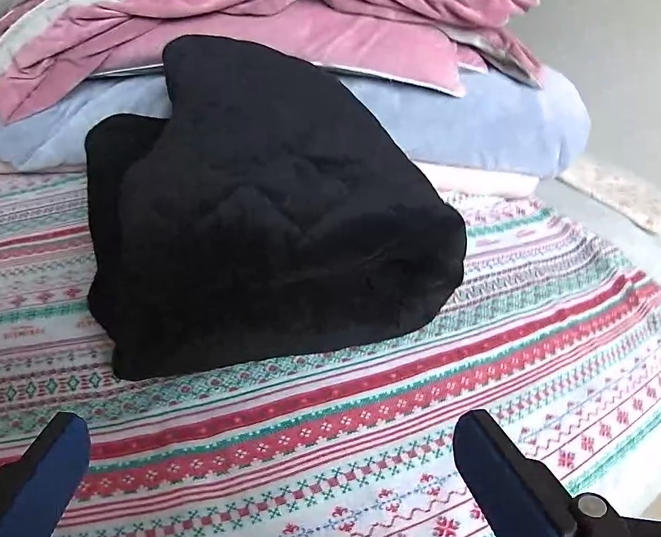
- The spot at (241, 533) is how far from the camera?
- Approximately 9.2in
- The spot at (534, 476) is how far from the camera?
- Approximately 3.1in
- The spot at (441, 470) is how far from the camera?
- Approximately 11.5in
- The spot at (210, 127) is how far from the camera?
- Approximately 11.1in
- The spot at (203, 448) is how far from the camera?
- Approximately 11.0in
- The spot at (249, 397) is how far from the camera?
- Approximately 12.6in
